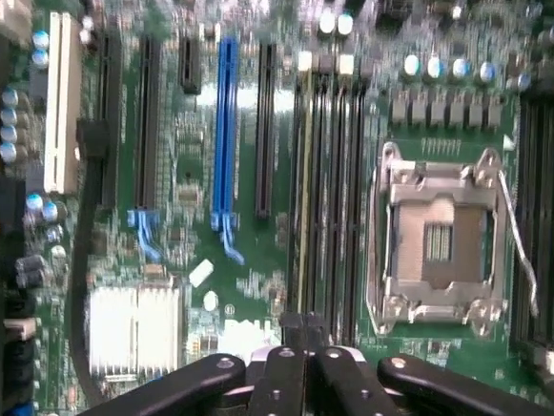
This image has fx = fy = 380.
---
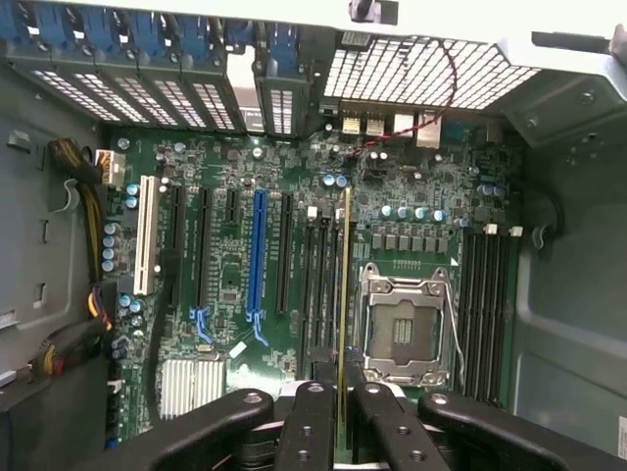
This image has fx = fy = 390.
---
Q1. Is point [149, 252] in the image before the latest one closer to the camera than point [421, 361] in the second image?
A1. yes

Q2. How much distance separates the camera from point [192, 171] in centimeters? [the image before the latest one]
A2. about 20.0cm

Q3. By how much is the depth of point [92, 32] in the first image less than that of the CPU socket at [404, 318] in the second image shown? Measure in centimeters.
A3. 10.9cm

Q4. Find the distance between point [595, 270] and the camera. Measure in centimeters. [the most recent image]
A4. about 23.8cm

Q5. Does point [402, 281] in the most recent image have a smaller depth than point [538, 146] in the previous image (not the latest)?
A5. no

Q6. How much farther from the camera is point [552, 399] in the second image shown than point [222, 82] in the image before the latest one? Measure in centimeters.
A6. 7.3cm

